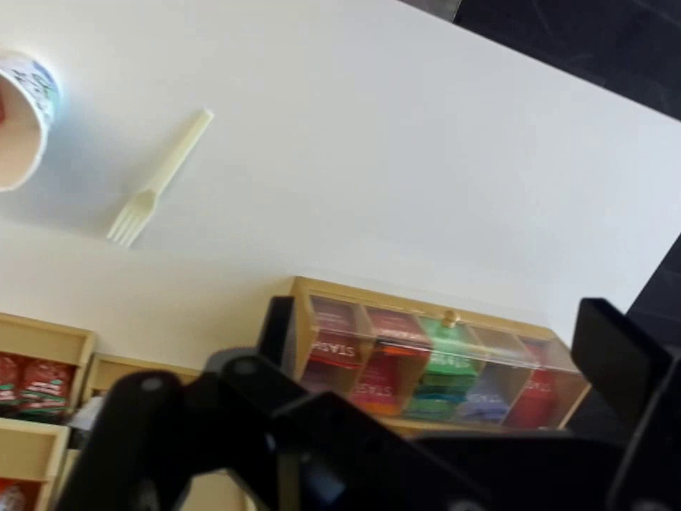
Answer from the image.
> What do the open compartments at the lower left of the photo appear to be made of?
Wood
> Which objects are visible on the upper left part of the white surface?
A cup and a fork
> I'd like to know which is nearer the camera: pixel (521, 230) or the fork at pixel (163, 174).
The fork at pixel (163, 174).
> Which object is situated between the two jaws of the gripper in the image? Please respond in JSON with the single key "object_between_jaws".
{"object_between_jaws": "clear-lidded box of colourful packets"}
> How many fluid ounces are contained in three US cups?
Three US cups contain 24 US fluid ounces.
